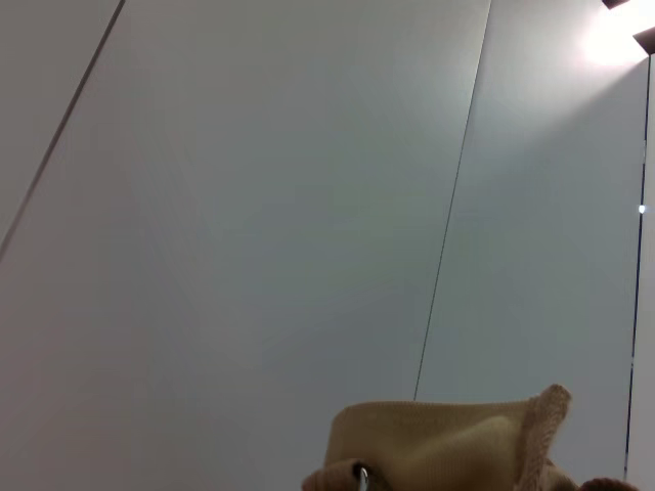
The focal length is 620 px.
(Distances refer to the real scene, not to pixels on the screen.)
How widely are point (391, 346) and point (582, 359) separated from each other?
325 mm

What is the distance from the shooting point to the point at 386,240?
0.634 meters

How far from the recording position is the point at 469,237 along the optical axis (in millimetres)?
710

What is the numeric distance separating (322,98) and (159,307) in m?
0.262

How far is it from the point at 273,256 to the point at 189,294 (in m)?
0.087

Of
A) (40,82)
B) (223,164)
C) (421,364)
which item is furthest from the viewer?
(421,364)

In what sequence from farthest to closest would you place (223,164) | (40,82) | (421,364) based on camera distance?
(421,364) > (223,164) > (40,82)

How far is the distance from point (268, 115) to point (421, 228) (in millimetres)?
209

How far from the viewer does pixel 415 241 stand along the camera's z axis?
0.657 m

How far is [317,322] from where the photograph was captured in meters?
0.568

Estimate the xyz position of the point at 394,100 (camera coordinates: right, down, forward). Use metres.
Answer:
(0.079, -0.158, 0.669)

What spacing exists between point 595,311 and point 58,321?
675mm

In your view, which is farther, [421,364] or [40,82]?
[421,364]

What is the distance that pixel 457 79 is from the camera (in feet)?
2.421

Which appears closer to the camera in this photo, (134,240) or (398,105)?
(134,240)

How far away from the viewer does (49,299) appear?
439mm

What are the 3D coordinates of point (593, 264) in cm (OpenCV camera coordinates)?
(36.9, 2.2, 85.2)

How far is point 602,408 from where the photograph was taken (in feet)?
2.641

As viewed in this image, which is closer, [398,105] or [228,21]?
[228,21]

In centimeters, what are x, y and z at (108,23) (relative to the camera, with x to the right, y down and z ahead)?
(-16.5, -17.6, 49.0)

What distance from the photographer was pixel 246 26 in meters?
0.567

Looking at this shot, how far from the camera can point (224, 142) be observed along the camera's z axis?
53.8 centimetres

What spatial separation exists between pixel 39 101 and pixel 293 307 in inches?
10.18
